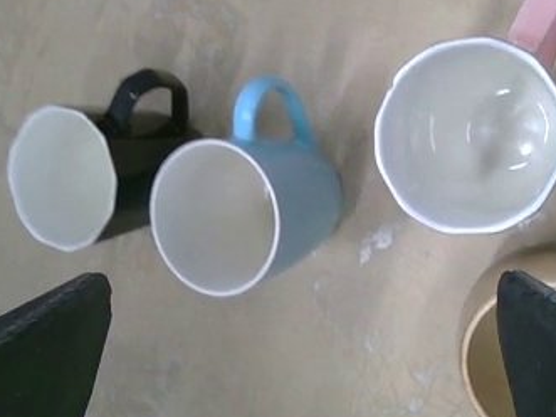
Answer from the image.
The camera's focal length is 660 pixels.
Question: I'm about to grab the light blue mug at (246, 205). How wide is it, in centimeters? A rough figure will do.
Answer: about 12 cm

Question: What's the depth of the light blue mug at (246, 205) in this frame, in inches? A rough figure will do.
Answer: about 17 in

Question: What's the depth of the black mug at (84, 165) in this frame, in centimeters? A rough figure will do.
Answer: about 37 cm

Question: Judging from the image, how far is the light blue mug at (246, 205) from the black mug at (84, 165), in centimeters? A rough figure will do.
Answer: about 10 cm

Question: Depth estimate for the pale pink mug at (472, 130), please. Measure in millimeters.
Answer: about 378 mm

